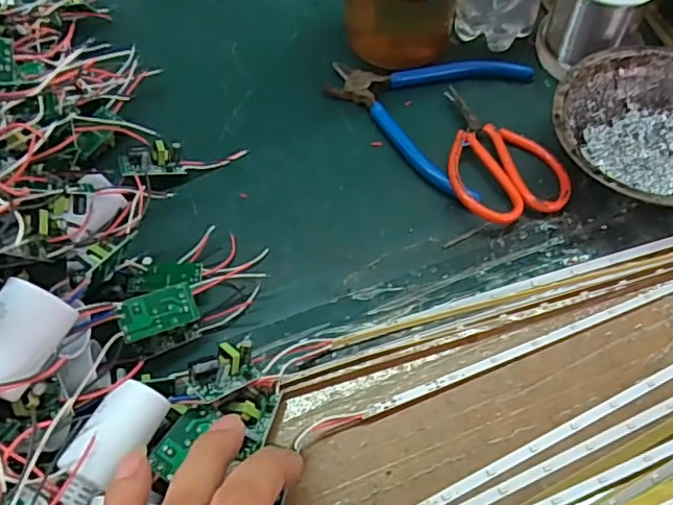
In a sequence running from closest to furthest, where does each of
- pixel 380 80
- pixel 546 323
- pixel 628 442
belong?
pixel 628 442, pixel 546 323, pixel 380 80

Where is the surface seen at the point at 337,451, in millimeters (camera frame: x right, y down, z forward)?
(1, 99, 295)

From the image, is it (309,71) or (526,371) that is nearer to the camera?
(526,371)

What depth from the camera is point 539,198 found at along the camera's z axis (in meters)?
0.364

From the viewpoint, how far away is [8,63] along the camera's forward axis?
0.292 m

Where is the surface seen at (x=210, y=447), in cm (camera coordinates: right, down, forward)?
(-5.1, 7.9, 24.4)

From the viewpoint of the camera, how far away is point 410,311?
0.336 metres

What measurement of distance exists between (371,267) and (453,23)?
214 mm

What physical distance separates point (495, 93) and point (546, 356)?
20.3 cm

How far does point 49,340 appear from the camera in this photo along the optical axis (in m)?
0.252

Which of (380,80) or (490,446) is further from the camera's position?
(380,80)

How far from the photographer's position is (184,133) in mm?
407

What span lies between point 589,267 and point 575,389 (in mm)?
75

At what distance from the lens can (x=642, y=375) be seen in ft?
1.012

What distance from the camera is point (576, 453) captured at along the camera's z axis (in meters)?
0.288

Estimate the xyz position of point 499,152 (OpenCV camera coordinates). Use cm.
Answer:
(10.8, -6.6, 38.5)

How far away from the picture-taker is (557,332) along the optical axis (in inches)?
12.45

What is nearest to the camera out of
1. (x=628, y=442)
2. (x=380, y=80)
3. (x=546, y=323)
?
(x=628, y=442)

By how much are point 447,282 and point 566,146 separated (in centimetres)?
11.1

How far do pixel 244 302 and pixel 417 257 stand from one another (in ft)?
0.347

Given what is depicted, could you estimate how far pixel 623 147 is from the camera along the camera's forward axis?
381 mm

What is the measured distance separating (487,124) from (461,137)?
0.024 metres

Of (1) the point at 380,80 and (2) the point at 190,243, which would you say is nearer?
(2) the point at 190,243
